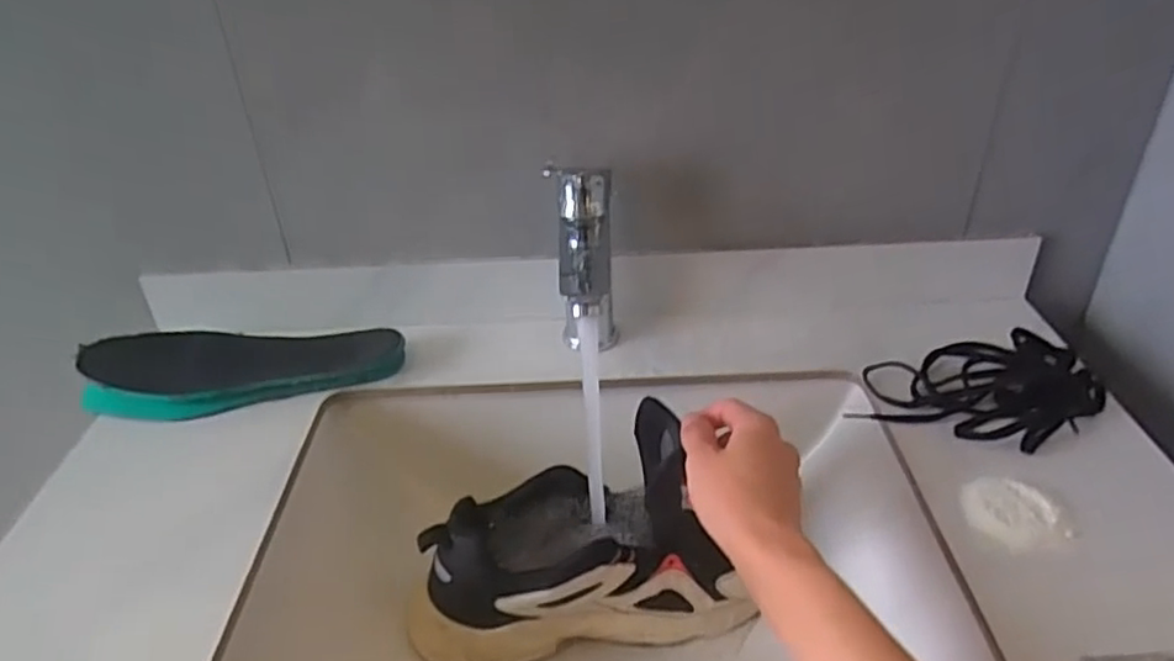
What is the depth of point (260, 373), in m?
0.64
